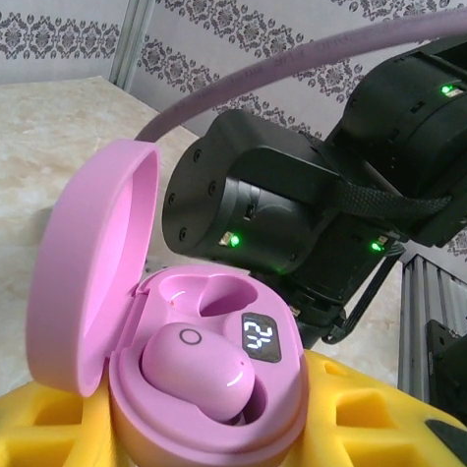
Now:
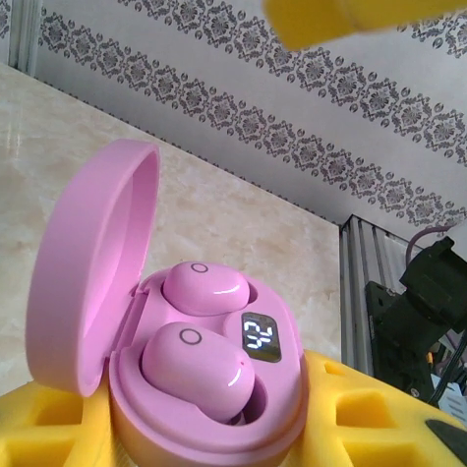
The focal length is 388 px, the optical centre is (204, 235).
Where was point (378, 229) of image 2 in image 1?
[443, 272]
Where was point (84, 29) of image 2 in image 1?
[179, 56]
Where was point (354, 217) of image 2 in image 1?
[419, 257]
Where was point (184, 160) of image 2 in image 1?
hidden
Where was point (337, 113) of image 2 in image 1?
hidden
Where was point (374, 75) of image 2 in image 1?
hidden
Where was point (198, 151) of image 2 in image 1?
hidden
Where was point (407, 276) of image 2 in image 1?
out of view
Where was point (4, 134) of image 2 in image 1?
[104, 139]
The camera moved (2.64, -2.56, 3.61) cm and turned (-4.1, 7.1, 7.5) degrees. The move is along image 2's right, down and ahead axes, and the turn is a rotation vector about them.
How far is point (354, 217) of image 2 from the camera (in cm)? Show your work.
Match in image 1: (419, 257)
Lens distortion: small
Corrected for the turn = (419, 257) rotated by (4.1, -7.1, -7.5) degrees = (359, 205)
Parallax in y = 205 - 217 = -12 px
Pixels from centre = 205 - 235 = -30 px
Depth = (focal length * move down - pixels from centre * move ahead) / parallax = (388 * (-2.56) - (-30) * 3.61) / (-12) = (-993.28 - (-108.3)) / (-12) = -884.98 / (-12) = 73.7 cm
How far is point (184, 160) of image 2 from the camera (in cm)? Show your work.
Match in image 1: hidden, so can't triangulate
Depth: about 67.4 cm
